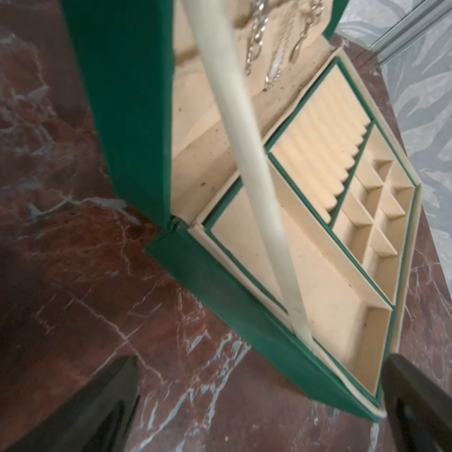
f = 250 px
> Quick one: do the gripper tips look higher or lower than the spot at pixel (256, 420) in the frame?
Higher.
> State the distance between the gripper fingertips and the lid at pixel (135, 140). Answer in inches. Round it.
3 in.
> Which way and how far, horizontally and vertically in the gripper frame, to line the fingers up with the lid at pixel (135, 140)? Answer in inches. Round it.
Left: 1 in; up: 3 in.
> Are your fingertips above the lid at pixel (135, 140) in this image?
No.
